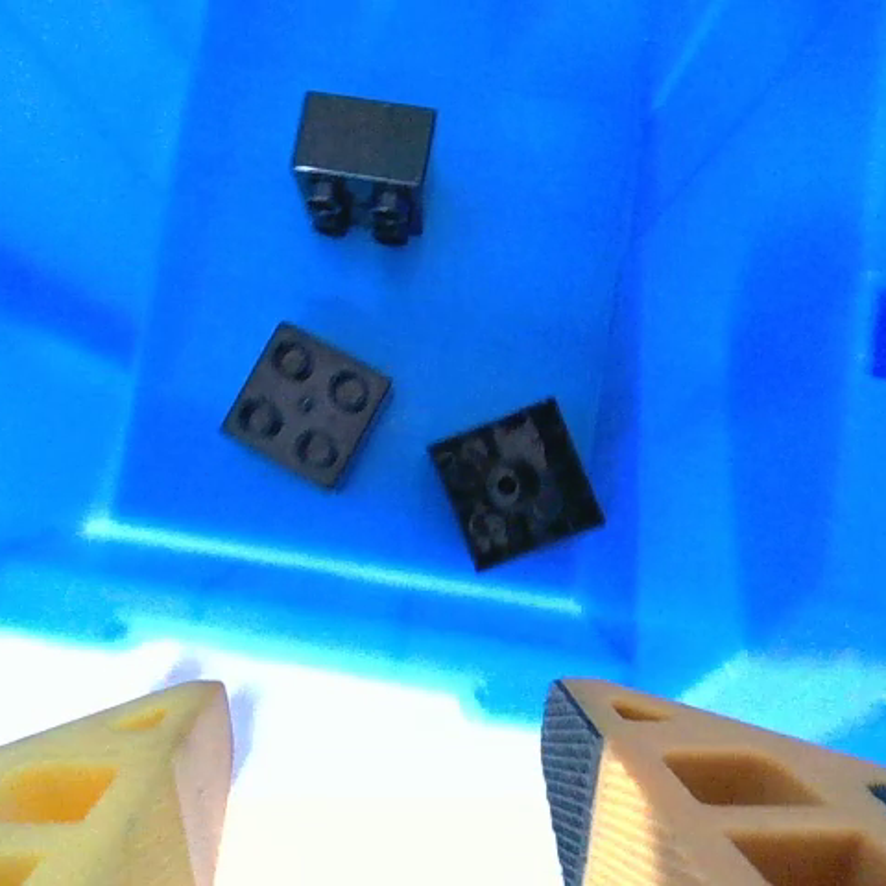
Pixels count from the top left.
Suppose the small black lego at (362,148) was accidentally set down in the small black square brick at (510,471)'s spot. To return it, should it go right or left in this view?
Left
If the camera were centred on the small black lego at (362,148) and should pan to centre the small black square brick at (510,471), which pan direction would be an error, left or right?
Left
